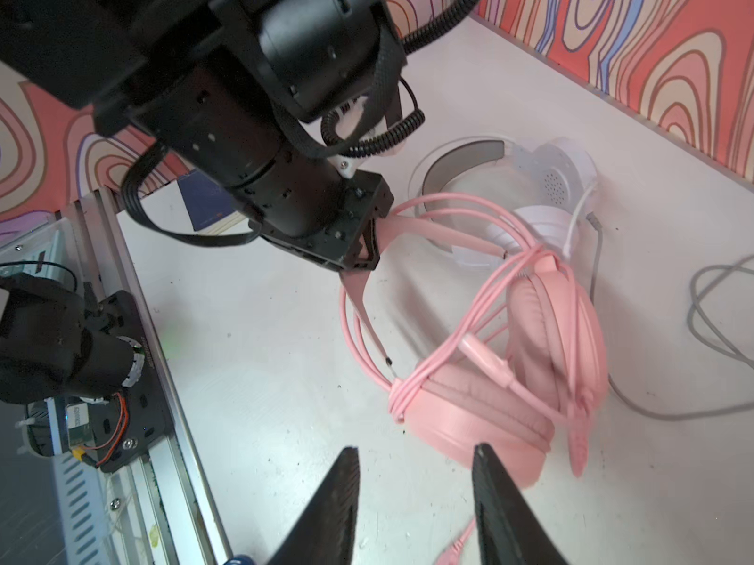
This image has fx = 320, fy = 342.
Input: How far must I translate sideways so my jaws align with the padded over-ear pink headset seen at (460, 407), in centimeters?
Output: Right by 2.8 centimetres
Input: fingertips to the padded over-ear pink headset seen at (460, 407), forward component along the tool axis only, in centimeters?
Output: 7.3 centimetres
